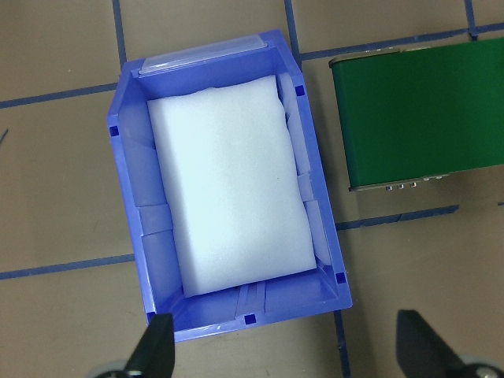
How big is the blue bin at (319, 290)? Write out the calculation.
Physical span ≈ 33.1 cm
Opposite edges: (192, 48), (252, 326)
Apparent span = √((252 - 192)² + (326 - 48)²) = 284 px
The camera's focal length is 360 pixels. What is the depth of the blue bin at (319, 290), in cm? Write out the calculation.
Depth = focal length × physical span / apparent span = 360 × 33.1 / 284 = 42.0 cm
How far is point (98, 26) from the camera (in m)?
0.516
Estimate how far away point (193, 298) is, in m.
0.460
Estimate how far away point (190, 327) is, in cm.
36.3
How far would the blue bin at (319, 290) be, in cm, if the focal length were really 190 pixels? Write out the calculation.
Depth = focal length × physical span / apparent span = 190 × 33.1 / 284 = 22.1 cm
